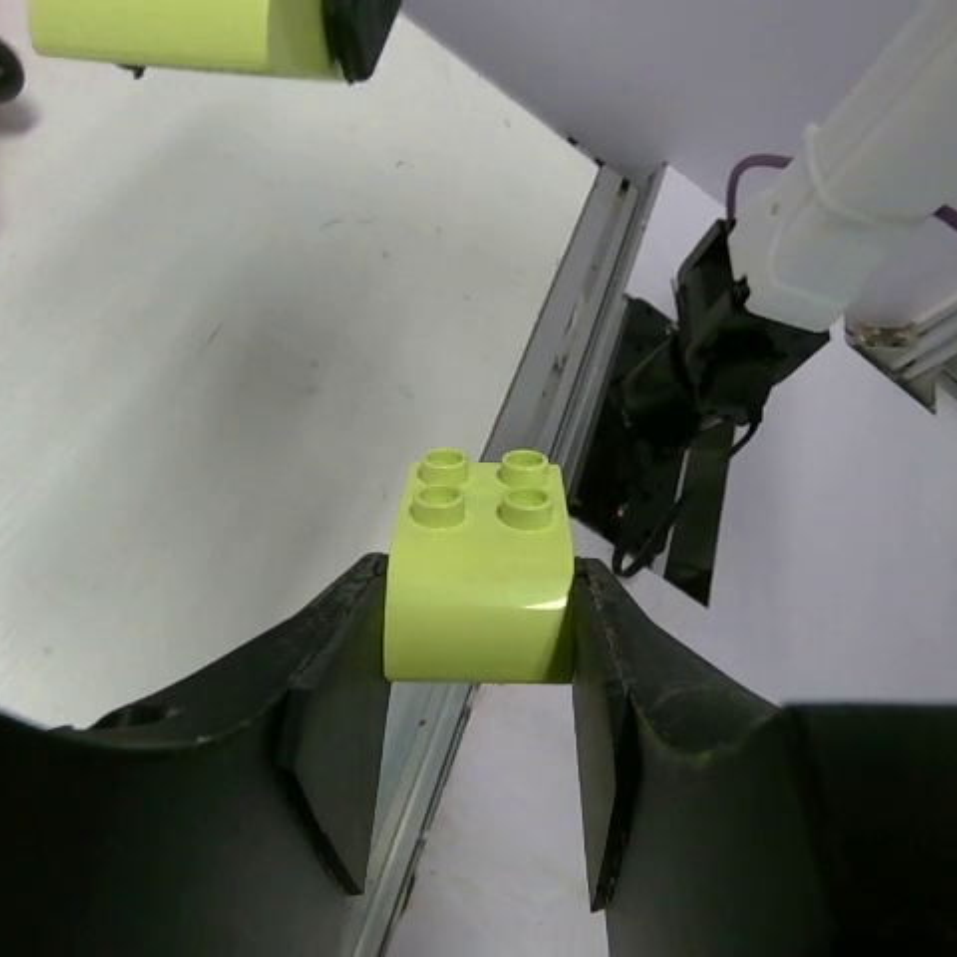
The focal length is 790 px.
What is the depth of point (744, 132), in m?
0.653
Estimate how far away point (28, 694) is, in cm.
29.6
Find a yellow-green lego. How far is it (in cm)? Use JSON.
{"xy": [479, 557], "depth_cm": 13.5}
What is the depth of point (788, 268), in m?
0.370
